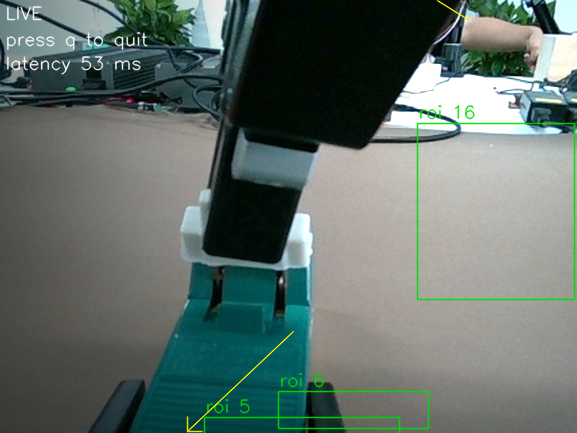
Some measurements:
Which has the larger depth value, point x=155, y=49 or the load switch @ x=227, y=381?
That's point x=155, y=49.
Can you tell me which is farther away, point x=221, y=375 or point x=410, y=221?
Point x=410, y=221 is deeper.
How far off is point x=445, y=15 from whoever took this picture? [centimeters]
10.1 centimetres or so.
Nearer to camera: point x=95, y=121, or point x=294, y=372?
Looks like point x=294, y=372.
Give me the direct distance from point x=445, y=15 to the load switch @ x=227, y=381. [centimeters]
Around 10.3 centimetres, point to point.
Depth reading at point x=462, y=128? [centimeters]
Looks like 63.5 centimetres.
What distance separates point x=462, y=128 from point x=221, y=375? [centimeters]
approx 55.8 centimetres
